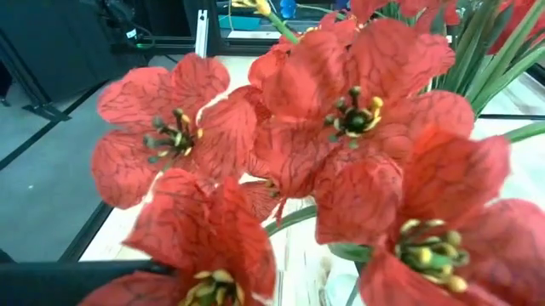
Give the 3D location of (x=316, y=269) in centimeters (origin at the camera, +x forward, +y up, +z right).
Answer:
(28.4, -12.0, 4.0)

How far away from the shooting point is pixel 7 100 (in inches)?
84.93

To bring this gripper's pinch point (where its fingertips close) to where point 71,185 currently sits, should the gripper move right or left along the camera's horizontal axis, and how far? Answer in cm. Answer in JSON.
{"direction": "left", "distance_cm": 115.0}

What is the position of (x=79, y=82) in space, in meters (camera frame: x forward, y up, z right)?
(2.177, 0.565, -1.587)

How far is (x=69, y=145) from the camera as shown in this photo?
176.4 centimetres

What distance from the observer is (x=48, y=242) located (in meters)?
1.242

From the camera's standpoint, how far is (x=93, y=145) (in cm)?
175.8

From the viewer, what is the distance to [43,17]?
1.801 meters

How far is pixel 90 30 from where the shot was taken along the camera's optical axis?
6.782ft

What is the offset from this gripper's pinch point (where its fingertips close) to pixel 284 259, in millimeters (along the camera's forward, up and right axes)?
(183, -95, -3)

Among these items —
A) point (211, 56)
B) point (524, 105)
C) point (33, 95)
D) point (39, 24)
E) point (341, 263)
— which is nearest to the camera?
point (341, 263)

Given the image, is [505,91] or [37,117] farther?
[37,117]

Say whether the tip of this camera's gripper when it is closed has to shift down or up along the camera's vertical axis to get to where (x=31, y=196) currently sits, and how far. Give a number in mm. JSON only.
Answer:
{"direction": "down", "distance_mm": 213}

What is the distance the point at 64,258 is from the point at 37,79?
229.4 centimetres

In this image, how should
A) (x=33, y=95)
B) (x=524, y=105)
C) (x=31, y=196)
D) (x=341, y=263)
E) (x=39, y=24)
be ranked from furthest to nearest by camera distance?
1. (x=33, y=95)
2. (x=39, y=24)
3. (x=31, y=196)
4. (x=524, y=105)
5. (x=341, y=263)

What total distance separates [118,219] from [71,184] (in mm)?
1519

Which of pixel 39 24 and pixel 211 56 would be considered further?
pixel 39 24

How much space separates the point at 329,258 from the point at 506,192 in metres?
0.258

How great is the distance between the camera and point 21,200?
143.0 centimetres

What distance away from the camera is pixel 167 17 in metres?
2.645

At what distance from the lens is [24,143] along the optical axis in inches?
70.61

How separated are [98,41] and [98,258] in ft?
7.974

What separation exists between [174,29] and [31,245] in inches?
89.97

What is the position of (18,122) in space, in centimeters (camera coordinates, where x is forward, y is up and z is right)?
(197.1, 22.2, -188.2)

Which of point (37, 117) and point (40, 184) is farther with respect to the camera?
point (37, 117)

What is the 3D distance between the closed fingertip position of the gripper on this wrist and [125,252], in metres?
0.275

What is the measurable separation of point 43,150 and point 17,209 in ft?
1.594
